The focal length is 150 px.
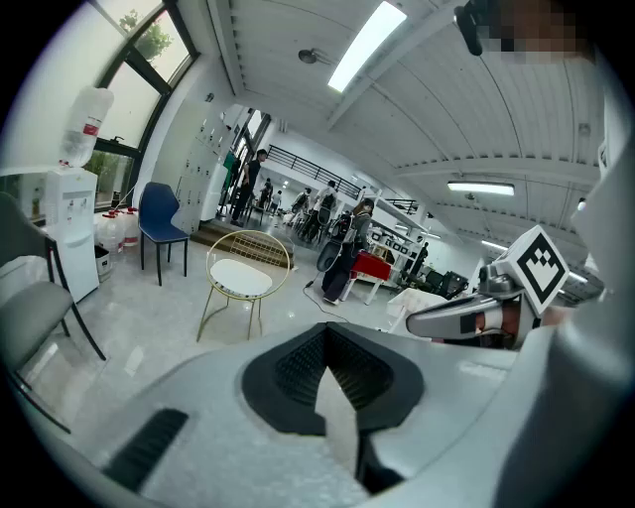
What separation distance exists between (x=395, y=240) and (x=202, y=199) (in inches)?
152.59

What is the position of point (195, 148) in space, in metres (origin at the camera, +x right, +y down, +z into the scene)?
(-1.434, -1.210, 1.221)

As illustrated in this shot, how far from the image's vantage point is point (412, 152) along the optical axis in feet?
7.379

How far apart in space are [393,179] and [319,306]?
3362mm

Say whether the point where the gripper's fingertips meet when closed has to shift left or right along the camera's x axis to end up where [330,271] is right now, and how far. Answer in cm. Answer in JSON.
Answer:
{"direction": "right", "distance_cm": 13.8}

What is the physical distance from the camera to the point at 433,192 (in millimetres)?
3249

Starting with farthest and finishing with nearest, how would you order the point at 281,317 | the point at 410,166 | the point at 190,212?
the point at 410,166 → the point at 190,212 → the point at 281,317

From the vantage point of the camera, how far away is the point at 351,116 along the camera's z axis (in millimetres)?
2011

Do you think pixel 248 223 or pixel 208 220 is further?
pixel 248 223

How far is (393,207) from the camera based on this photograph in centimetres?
278.1

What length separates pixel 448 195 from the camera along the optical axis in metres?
2.935

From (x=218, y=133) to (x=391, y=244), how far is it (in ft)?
12.450

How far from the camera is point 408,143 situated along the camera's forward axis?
6.776ft

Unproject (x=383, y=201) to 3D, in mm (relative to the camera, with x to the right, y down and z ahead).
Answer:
(1208, -977, 2667)

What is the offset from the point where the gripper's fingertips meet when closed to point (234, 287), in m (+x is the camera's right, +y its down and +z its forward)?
(-0.497, 0.143, 0.669)

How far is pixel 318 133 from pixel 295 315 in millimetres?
3323

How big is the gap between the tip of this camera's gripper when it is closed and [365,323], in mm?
1958

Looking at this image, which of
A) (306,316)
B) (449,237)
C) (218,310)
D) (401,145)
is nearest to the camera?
(218,310)

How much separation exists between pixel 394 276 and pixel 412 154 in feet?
9.362

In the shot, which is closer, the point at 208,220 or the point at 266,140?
the point at 208,220

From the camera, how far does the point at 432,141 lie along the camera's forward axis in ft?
5.633

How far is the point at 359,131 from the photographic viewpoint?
91.70 inches

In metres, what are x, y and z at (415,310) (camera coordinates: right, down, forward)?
(0.719, 0.435, 0.988)

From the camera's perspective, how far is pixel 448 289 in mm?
3308

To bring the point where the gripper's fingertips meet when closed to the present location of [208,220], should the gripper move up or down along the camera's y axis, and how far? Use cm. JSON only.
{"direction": "up", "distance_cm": 66.7}

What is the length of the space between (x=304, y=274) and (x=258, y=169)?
2.184 meters
